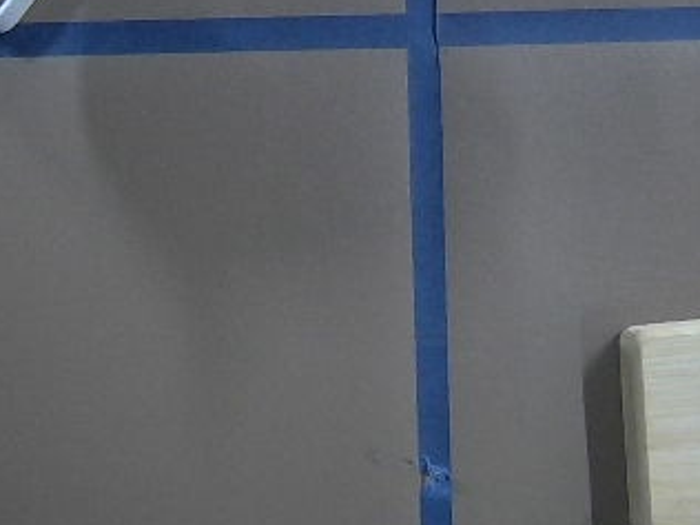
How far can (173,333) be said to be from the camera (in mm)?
296

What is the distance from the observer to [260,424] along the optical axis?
0.298m

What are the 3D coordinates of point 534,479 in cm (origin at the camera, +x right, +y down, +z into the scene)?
(5.5, 6.4, 30.3)

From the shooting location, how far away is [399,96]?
0.303 metres

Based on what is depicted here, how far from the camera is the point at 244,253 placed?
0.979 ft

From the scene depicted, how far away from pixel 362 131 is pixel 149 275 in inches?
2.92

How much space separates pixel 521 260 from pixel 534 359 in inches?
1.17

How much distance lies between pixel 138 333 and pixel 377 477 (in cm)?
8.1

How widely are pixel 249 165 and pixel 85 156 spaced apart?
0.047 metres

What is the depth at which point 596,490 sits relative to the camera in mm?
304

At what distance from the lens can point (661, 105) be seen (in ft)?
1.011

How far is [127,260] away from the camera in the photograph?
0.296 m

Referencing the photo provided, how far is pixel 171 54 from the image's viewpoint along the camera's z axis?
0.298 meters

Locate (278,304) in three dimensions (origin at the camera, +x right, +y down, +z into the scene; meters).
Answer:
(-0.021, 0.012, 0.299)

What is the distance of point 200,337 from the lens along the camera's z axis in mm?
297

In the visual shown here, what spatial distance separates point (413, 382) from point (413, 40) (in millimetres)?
99

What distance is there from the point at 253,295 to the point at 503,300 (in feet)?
0.241

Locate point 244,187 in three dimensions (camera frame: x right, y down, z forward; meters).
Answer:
(-0.030, -0.022, 0.299)
